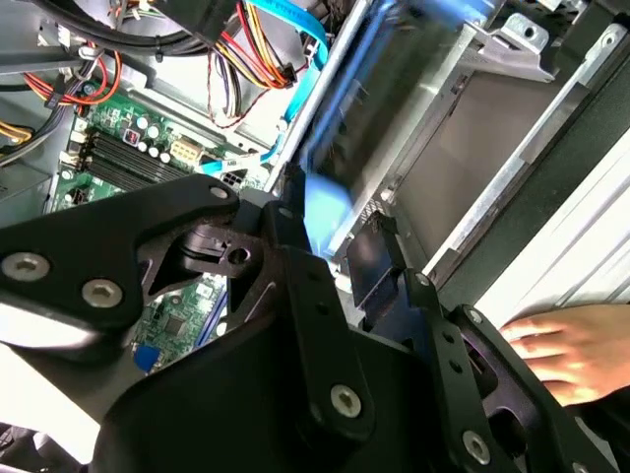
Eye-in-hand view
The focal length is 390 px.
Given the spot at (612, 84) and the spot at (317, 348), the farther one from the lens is the spot at (612, 84).
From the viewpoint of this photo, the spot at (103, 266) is 6.8 cm away.
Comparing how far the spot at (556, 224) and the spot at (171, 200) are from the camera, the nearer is the spot at (171, 200).
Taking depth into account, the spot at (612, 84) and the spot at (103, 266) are 16.4 cm apart.
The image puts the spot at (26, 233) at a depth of 6.7 cm.
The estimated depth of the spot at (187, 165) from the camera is 30.3 cm.
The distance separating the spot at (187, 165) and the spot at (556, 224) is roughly 32.1 cm.
